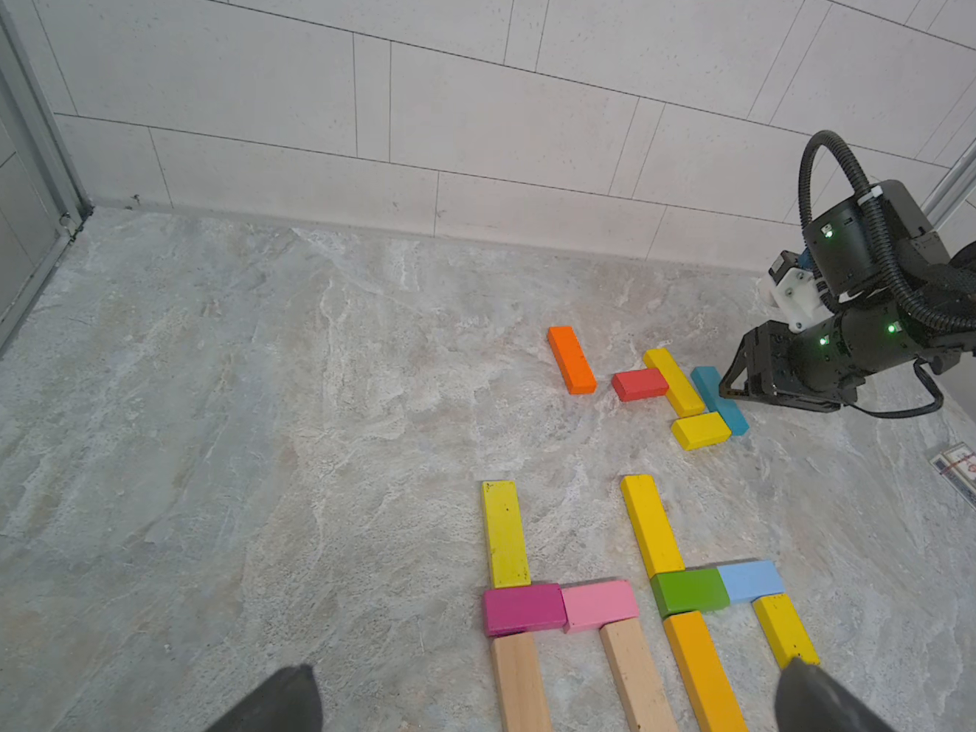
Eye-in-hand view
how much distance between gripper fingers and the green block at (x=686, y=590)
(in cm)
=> Looks like 34.3 cm.
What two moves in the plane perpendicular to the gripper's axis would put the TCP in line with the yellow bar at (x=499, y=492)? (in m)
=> The gripper should go 0.043 m to the left and 0.166 m down.
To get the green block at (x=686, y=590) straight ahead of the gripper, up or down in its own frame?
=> Go down.
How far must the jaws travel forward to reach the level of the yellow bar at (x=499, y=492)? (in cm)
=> Estimated 27.9 cm.
